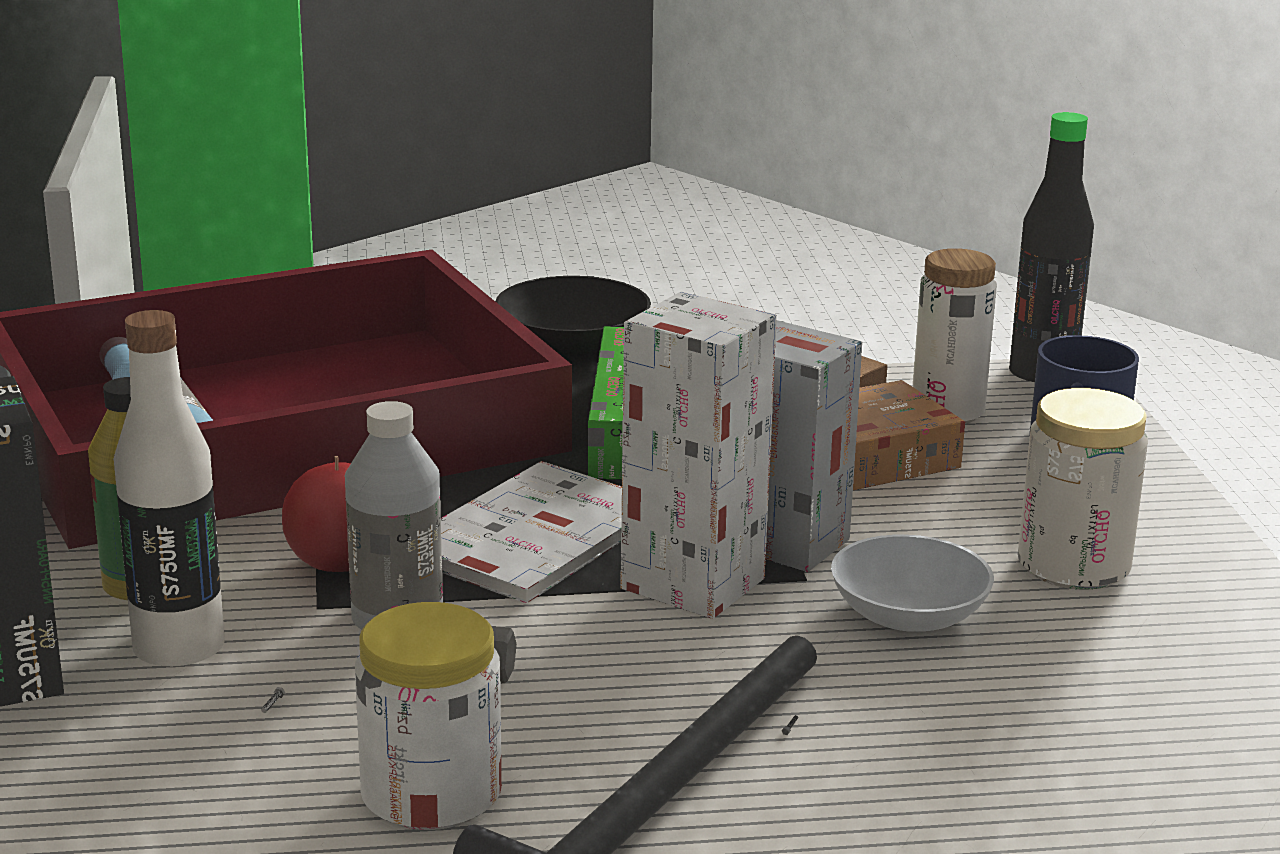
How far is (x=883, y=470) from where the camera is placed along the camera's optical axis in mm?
1591

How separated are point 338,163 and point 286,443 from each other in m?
3.140

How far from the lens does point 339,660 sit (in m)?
1.342

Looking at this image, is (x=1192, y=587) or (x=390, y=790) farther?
(x=1192, y=587)

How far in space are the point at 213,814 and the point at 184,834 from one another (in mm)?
24

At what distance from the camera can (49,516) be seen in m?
1.524

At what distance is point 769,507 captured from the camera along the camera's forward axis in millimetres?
1458

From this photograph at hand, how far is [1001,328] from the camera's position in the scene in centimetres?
424.5

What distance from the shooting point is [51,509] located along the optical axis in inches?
59.65

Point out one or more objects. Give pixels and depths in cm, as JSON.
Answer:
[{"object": "bowl", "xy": [912, 581], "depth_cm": 143.9}, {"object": "jar", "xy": [955, 330], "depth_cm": 166.0}]

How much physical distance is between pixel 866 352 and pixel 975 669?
2.796m

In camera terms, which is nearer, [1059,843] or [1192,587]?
[1059,843]

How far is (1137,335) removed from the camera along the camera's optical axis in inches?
166.17

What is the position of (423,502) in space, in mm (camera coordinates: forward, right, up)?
(1337, -142, -49)

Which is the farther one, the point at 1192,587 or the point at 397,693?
the point at 1192,587

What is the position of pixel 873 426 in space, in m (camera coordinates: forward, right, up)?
(1.596, 0.182, 0.000)

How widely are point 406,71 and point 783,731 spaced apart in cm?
356.1

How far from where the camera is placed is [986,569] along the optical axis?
1.404 meters
